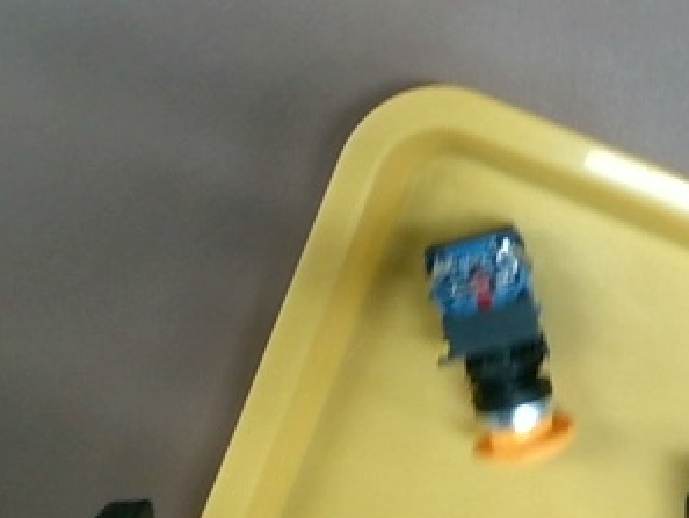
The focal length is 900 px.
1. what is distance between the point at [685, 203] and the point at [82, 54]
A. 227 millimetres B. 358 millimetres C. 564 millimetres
A
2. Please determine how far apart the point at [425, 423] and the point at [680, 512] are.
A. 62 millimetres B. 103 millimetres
B
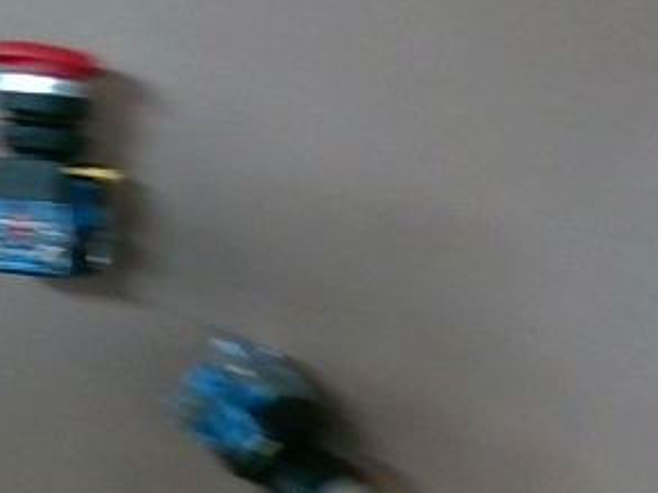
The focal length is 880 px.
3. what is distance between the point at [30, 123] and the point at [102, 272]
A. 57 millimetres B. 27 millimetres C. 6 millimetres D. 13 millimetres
A
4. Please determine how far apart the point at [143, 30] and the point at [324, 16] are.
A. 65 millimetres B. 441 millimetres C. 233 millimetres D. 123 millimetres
A
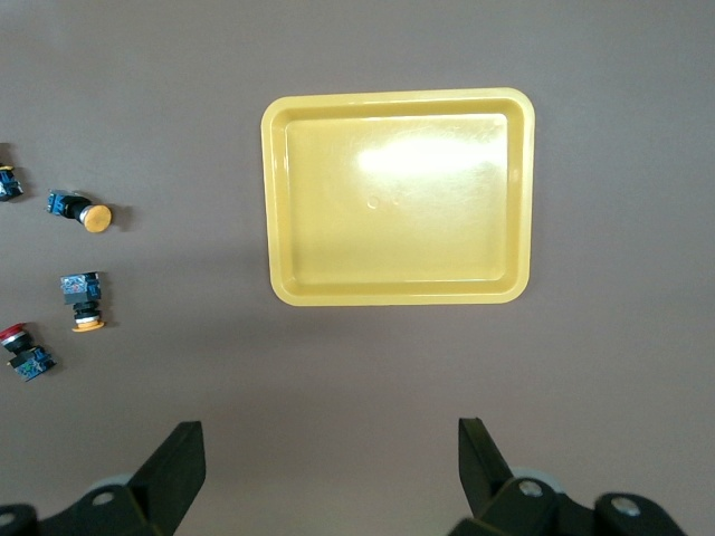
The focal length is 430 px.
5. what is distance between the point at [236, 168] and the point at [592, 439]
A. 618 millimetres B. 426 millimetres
A
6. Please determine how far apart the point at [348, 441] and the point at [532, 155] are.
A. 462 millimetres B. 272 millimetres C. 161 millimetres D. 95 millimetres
A
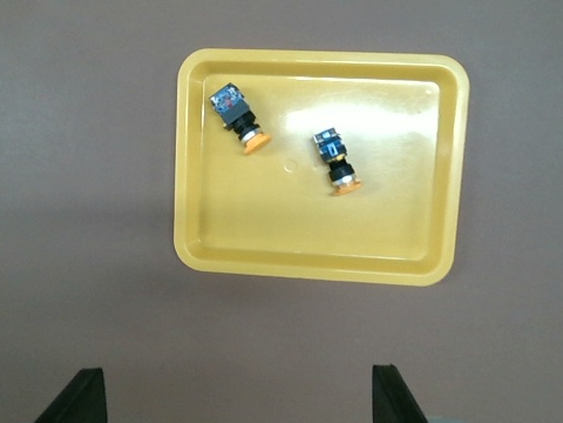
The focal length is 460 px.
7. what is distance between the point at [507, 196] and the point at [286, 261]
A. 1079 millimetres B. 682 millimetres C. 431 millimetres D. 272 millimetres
D
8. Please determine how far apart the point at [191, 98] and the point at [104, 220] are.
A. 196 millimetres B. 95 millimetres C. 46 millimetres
A
